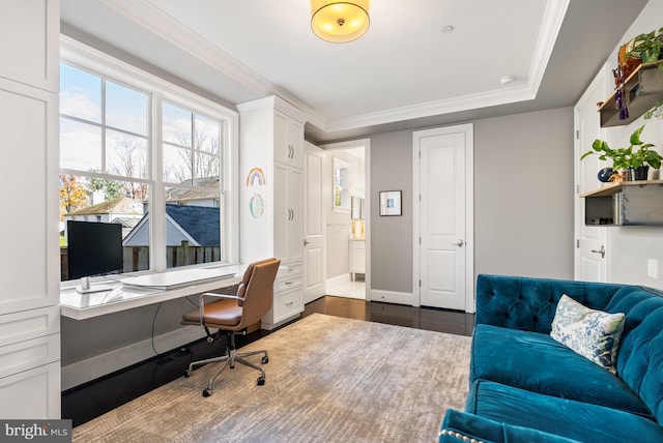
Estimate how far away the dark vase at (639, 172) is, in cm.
171.2
